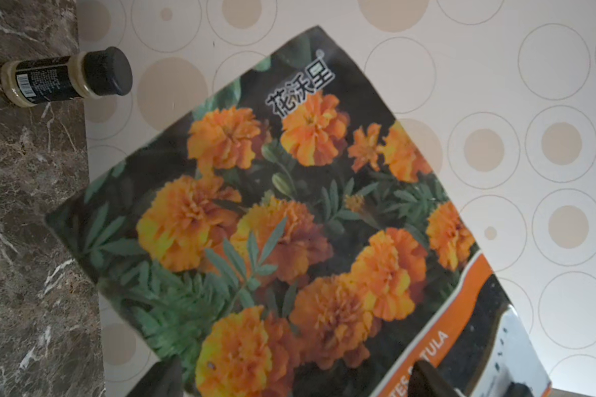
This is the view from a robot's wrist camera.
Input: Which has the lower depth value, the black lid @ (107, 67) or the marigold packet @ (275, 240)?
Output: The marigold packet
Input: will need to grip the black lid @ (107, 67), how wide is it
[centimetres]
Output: About 4.0 centimetres
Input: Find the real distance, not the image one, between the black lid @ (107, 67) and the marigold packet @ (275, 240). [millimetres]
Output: About 267 millimetres
